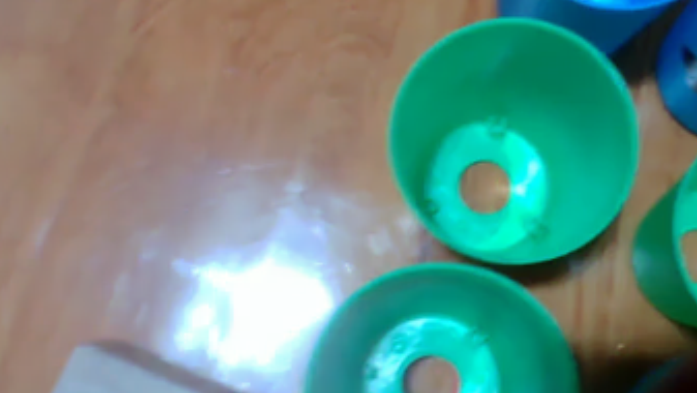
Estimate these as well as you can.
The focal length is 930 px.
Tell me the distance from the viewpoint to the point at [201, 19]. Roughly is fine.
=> 39 centimetres.
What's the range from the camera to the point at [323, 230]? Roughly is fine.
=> 38 centimetres.
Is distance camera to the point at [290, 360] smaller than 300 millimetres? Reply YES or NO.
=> NO.
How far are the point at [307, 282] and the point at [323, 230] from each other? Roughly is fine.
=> 2 centimetres.
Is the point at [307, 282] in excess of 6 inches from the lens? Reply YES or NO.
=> YES.
